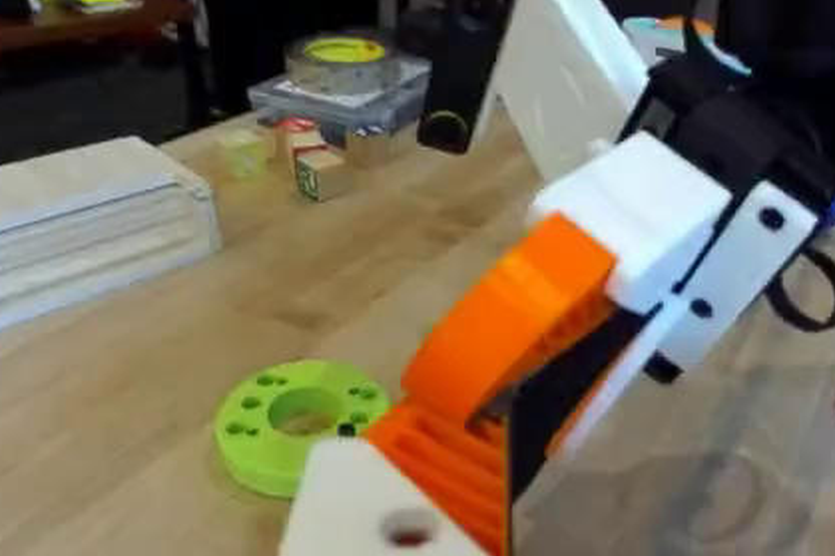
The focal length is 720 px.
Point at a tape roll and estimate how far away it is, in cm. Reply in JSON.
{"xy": [337, 62], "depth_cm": 69.6}
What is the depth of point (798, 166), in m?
0.197
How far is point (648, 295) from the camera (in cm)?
18.3
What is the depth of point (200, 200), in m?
0.500
